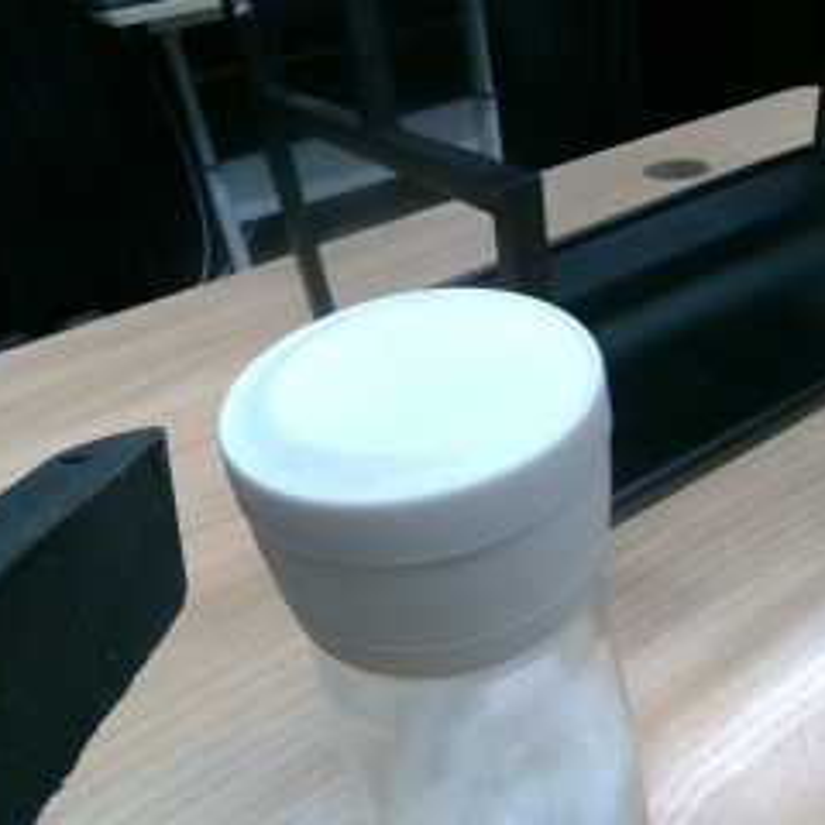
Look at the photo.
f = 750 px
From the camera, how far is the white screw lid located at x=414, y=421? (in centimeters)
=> Approximately 10.1 cm.
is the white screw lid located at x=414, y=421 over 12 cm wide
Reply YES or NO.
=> NO.
